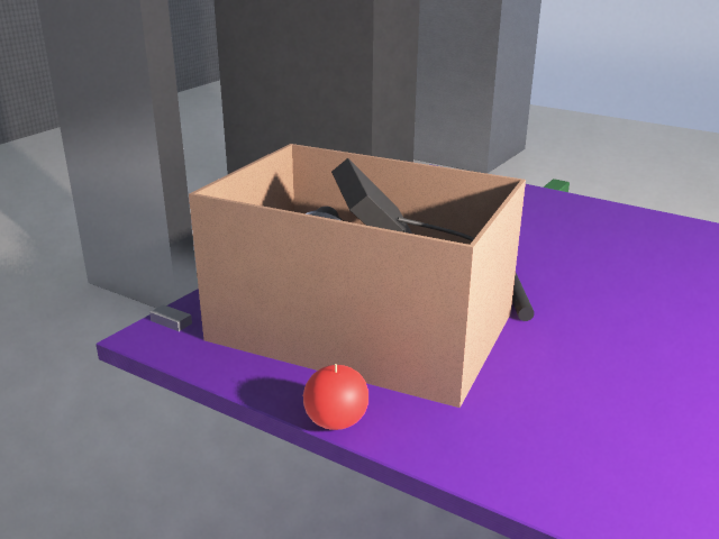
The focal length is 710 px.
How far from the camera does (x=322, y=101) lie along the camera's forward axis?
2283 mm

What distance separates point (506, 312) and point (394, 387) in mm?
242

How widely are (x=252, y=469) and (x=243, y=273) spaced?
3.285 ft

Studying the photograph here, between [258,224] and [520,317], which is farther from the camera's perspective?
[520,317]

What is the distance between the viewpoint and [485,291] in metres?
0.893

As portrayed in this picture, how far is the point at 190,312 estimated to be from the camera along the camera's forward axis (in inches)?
43.17

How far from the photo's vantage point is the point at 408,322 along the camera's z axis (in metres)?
0.864

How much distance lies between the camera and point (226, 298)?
97.4 cm

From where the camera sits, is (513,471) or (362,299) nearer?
(513,471)

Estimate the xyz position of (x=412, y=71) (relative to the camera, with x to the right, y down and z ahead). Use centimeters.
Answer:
(17.7, -65.5, 234.7)

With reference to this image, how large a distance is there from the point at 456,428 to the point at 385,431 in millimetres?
85

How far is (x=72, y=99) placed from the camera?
2362mm

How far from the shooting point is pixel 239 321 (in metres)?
0.981

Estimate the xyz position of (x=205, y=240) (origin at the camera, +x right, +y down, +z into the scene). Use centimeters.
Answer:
(-20.2, -3.8, 94.8)

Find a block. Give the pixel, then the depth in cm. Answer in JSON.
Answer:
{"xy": [171, 318], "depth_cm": 105.1}

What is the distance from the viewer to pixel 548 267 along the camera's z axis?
124.4 cm

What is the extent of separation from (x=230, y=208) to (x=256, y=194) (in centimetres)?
16.3

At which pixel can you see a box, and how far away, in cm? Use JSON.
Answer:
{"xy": [366, 199], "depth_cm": 92.8}

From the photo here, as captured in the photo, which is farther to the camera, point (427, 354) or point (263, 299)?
point (263, 299)
